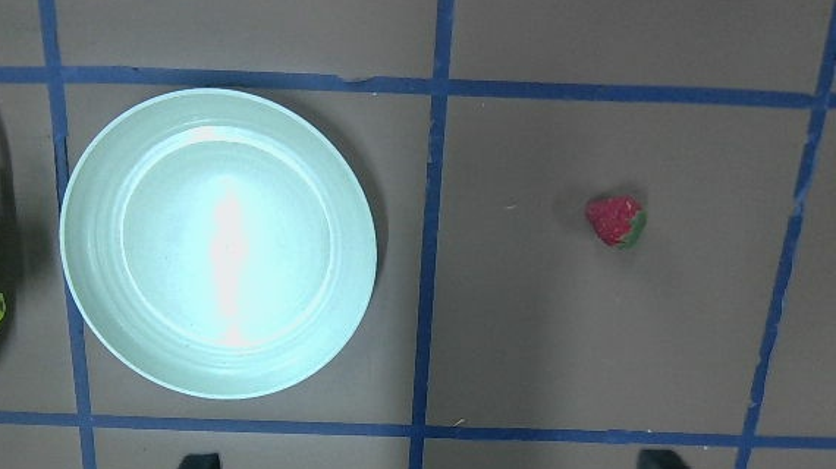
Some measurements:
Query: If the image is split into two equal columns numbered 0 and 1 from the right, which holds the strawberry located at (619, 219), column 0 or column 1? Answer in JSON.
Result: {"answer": "column 0"}
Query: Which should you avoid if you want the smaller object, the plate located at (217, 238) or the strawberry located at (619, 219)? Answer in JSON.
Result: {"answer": "the plate"}
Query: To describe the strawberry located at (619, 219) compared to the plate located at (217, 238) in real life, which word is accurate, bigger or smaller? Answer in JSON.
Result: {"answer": "smaller"}
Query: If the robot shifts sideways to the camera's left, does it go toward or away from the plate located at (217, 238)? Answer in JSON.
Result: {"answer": "toward"}
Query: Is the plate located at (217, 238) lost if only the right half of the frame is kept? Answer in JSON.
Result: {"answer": "yes"}
